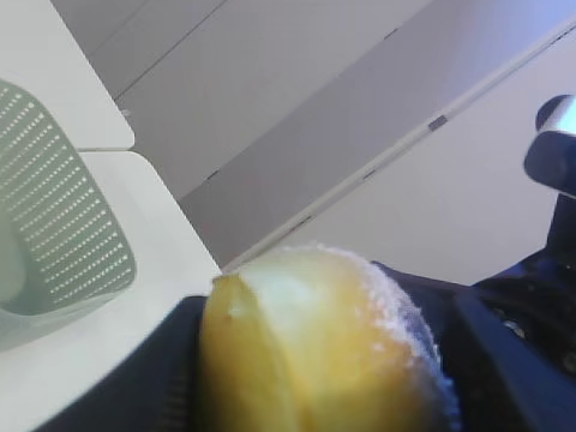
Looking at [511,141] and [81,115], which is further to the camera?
[511,141]

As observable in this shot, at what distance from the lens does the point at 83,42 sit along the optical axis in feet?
5.235

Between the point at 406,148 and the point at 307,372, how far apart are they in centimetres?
130.3

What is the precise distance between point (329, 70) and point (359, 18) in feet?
0.521

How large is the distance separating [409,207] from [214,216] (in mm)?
619

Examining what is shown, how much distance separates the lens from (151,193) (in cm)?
73.4

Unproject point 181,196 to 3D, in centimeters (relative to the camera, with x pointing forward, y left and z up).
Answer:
(184.9, 32.8, 6.2)

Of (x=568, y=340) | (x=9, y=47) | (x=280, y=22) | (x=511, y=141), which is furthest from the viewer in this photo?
(x=280, y=22)

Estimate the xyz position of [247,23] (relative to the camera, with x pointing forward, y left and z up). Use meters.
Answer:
(1.645, 0.113, 0.542)

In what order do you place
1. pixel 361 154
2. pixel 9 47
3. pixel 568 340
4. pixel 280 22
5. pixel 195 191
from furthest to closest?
pixel 195 191 → pixel 280 22 → pixel 361 154 → pixel 9 47 → pixel 568 340

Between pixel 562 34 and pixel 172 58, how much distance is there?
41.75 inches

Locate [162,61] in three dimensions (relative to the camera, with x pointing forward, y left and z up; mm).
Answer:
(1755, 371, 458)

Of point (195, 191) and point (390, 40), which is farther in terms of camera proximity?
point (195, 191)

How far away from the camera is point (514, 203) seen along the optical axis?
125.8 centimetres

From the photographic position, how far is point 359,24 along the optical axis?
5.132 ft

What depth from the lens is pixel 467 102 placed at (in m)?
1.295

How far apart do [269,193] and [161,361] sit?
151.1 centimetres

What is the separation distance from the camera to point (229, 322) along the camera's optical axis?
0.096 metres

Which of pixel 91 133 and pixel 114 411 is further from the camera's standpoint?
pixel 91 133

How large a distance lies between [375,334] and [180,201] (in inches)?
70.91

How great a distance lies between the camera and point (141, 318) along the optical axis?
0.598m

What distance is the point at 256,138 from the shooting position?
68.32 inches

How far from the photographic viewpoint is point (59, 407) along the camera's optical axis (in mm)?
475
